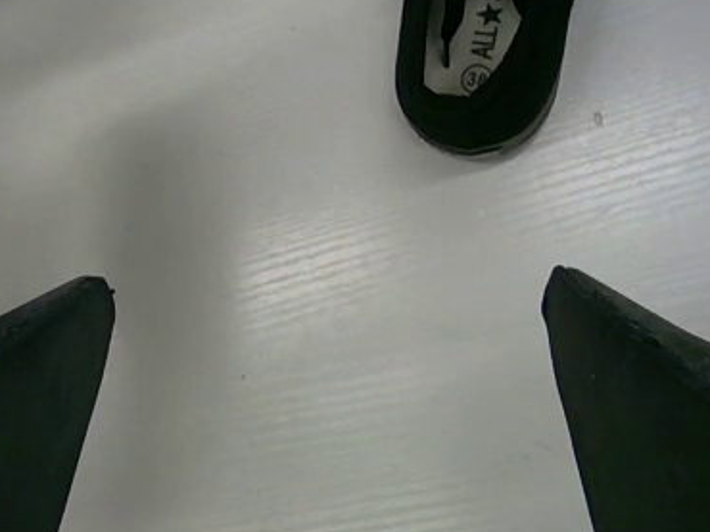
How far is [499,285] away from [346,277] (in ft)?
0.216

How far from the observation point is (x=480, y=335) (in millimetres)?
320

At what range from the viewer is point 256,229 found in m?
0.344

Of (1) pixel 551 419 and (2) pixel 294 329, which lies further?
(2) pixel 294 329

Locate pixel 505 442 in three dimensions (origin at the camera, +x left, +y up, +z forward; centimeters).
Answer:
(-6.1, -7.1, 31.7)

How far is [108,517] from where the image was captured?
0.354m

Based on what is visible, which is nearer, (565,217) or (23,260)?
(565,217)

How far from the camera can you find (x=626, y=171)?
31.0 centimetres

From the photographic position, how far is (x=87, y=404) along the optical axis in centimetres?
14.0

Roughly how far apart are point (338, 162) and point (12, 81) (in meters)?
0.177

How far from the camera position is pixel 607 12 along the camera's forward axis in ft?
1.029

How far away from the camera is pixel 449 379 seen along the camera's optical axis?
32.3 centimetres

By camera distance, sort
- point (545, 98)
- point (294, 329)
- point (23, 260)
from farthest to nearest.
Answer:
point (23, 260) > point (294, 329) > point (545, 98)

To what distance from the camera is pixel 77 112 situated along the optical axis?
1.200 ft

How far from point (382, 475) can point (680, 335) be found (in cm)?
23.7

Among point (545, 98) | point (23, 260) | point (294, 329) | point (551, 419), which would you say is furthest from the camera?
point (23, 260)

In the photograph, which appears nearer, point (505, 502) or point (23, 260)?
point (505, 502)

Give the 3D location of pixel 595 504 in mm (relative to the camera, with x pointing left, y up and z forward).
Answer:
(-39, -38, 126)

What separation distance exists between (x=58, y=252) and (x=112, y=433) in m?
0.089

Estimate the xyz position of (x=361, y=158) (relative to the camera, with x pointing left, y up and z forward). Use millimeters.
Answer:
(-3, 48, 334)

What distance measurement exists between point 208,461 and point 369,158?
0.152 metres

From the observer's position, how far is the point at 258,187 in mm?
344

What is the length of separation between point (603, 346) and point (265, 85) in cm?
25.9
